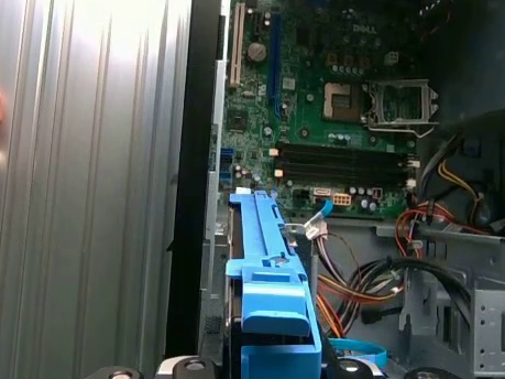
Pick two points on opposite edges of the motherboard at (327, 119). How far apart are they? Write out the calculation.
Actual size ~ 21.7 cm
Edges: (321, 200), (337, 1)
Size in the image = sqrt((337 - 321)**2 + (200 - 1)**2) = 200 px
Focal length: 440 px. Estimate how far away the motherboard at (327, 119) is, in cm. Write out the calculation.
Distance = focal length * actual size / size in the image = 440 * 21.7 / 200 = 47.7 cm
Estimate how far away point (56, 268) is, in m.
0.431
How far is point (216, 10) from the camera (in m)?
0.293
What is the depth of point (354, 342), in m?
0.338
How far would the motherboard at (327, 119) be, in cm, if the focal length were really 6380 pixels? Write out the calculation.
Distance = focal length * actual size / size in the image = 6380 * 21.7 / 200 = 692.2 cm
